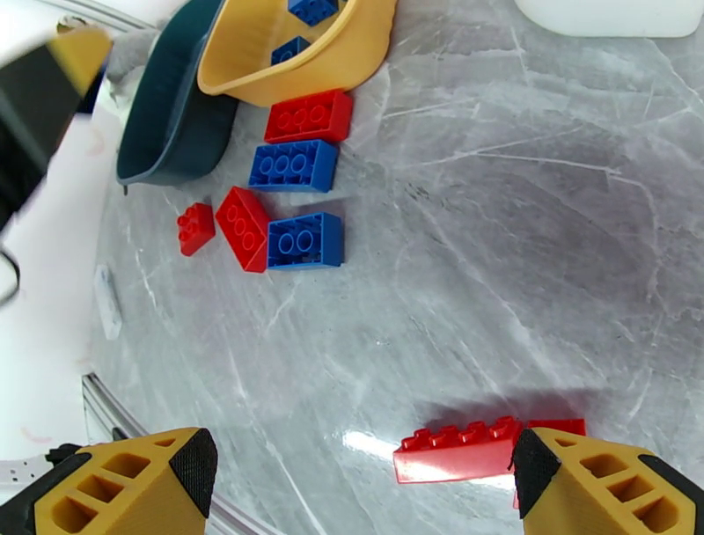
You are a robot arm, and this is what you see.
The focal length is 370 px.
camera range to the long red lego seen at (458,450) (centimetres) ... 15.5
real distance the spot at pixel (326,281) to the yellow tray seen at (352,49) (centimetres) ... 15.2
camera distance the spot at pixel (299,373) minus the spot at pixel (401,401) (centimetres) ... 4.2
depth reading for the yellow tray seen at (352,49) (centimetres) ... 20.3
the spot at pixel (605,448)/the spot at pixel (326,281) farther from lens ... spot at pixel (326,281)
depth of the spot at pixel (645,138) (centimetres) ... 14.3
